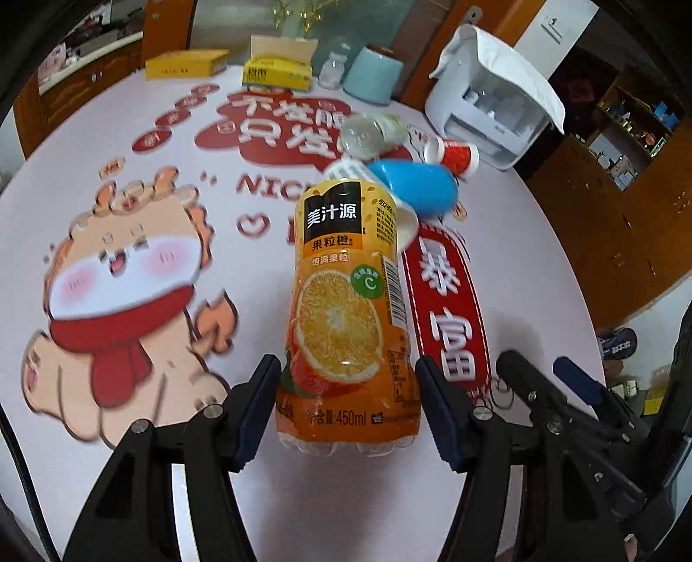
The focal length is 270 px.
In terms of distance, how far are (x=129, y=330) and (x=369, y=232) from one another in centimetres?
17.8

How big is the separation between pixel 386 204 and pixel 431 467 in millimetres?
197

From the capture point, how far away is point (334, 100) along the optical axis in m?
0.431

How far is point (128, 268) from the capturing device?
6.46 inches

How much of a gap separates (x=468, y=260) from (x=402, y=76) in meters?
0.567

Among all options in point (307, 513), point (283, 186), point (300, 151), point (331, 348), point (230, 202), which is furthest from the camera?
point (300, 151)

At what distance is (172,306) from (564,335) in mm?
527

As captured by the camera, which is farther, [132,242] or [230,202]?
[230,202]

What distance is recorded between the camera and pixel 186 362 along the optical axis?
0.154 metres

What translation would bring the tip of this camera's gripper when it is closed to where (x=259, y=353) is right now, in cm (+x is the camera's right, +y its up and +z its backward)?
(-5.9, -0.7, -4.5)

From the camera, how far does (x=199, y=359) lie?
15.8cm

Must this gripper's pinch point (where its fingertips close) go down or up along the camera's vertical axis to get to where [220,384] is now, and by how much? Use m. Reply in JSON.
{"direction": "down", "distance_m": 0.026}

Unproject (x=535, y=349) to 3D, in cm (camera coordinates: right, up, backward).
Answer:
(25.6, -7.5, -28.3)

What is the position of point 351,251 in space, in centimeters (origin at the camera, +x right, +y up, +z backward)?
(0.3, 1.8, -11.1)

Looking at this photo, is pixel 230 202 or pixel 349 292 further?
pixel 230 202

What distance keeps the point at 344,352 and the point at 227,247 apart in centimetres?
16.1

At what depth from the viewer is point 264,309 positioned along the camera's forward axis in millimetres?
192

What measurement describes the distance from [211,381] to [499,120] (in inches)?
28.00

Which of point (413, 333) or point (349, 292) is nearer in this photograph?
point (349, 292)

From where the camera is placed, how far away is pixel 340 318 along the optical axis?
3.90 inches

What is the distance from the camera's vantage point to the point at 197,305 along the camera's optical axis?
0.572 feet

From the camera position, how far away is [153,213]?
0.194 metres

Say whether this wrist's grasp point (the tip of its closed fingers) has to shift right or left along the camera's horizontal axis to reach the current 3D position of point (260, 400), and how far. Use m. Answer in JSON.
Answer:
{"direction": "left", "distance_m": 0.029}

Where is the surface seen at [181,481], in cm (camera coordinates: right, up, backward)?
(-10.4, -12.1, -11.4)

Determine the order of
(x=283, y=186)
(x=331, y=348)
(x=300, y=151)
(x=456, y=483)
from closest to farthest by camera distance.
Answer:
(x=331, y=348), (x=456, y=483), (x=283, y=186), (x=300, y=151)

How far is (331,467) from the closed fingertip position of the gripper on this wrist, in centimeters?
8.7

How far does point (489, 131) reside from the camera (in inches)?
17.40
